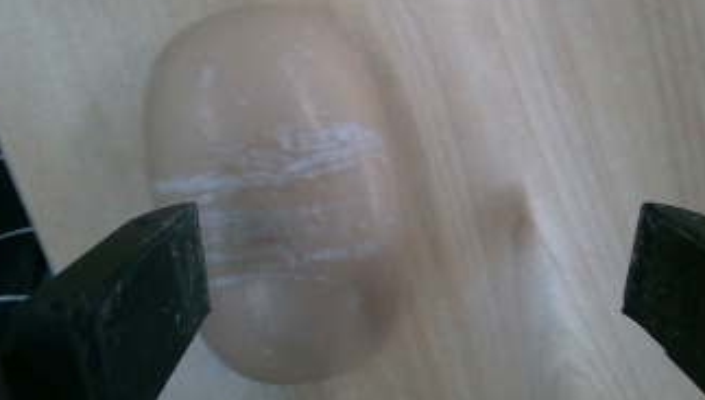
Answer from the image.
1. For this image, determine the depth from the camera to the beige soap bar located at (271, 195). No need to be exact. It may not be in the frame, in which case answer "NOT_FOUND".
approximately 12 centimetres
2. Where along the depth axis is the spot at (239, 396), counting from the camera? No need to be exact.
approximately 14 centimetres
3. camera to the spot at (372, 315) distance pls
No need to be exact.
approximately 13 centimetres
